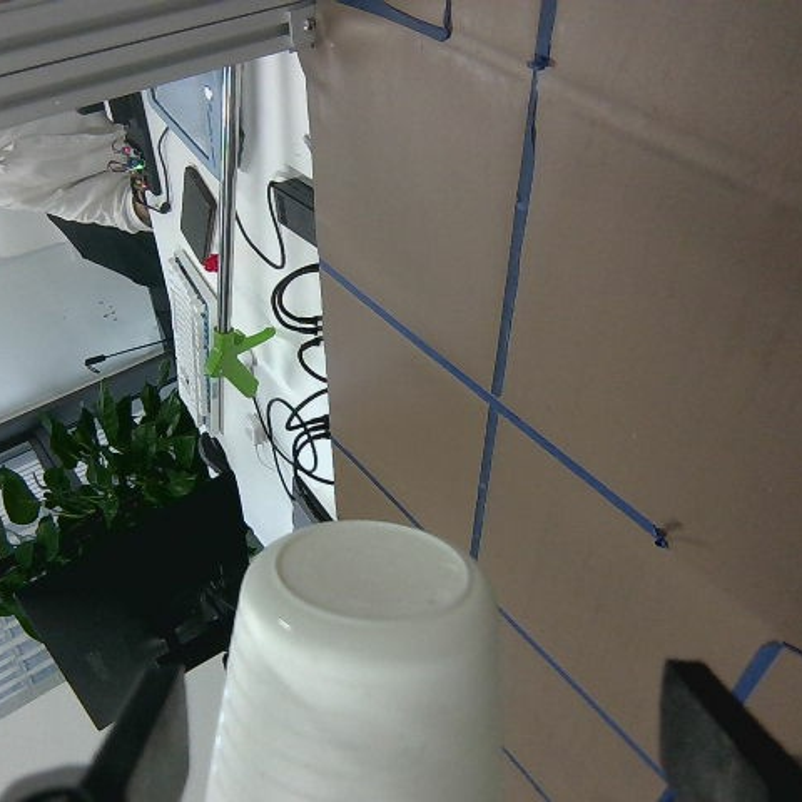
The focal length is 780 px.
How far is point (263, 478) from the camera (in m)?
1.461
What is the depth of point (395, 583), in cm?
16.5
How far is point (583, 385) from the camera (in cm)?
49.6
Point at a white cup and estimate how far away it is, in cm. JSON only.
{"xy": [363, 680], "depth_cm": 15.1}
